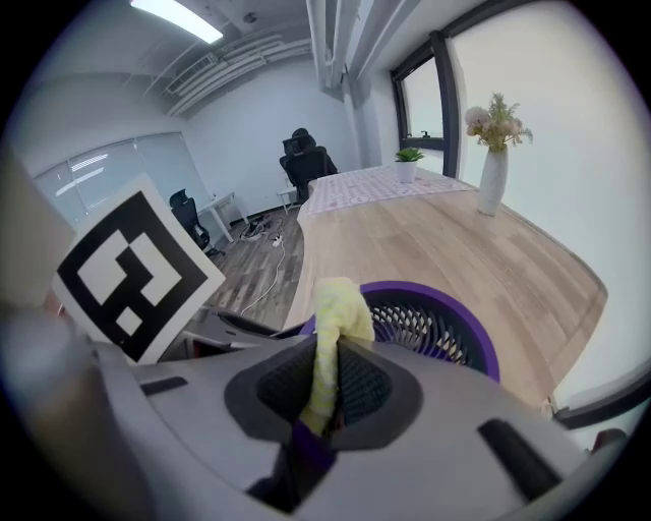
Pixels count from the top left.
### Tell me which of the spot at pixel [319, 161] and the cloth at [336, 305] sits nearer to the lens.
cloth at [336, 305]

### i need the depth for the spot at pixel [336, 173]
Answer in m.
1.721

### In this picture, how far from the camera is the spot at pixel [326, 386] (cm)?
9.5

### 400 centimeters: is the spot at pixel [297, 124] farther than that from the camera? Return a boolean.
False

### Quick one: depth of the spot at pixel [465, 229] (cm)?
30.0

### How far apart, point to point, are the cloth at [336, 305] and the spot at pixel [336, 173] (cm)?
194.6

